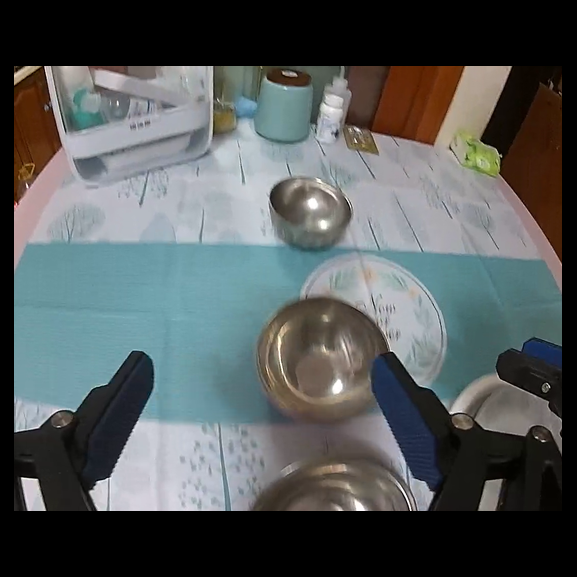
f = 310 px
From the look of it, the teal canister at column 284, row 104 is 20.0 in from the camera.
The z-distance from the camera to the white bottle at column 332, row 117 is 21.8 in.
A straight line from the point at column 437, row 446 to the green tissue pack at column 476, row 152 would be 34.0 in long.
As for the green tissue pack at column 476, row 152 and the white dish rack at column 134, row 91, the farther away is the green tissue pack.
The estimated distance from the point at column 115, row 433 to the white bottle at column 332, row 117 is 24.8 in.
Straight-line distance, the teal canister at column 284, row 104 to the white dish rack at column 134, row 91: 11.0 in.
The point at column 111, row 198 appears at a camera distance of 16.6 in.
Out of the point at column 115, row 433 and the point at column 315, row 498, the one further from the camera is the point at column 315, row 498.
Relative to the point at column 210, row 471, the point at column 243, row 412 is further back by 1.5 in.
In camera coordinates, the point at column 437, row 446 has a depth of 2.7 in.
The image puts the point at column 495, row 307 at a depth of 16.8 in.
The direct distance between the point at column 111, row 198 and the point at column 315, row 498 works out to 19.2 in.
